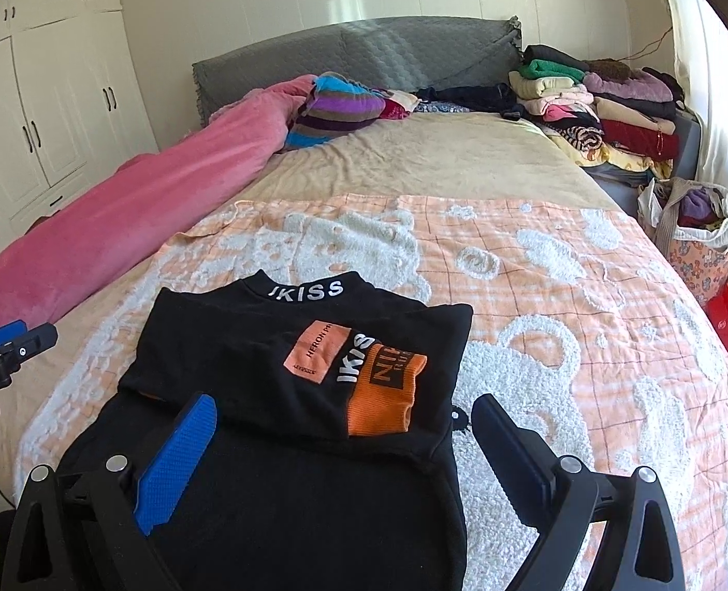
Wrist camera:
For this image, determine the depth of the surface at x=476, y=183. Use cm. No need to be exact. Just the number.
64

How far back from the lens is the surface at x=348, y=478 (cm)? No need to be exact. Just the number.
21

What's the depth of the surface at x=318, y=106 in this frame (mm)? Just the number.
942

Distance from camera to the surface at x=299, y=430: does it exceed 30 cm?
no

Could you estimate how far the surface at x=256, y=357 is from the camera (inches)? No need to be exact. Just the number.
11

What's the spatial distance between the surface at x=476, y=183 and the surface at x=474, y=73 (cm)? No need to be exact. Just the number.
134

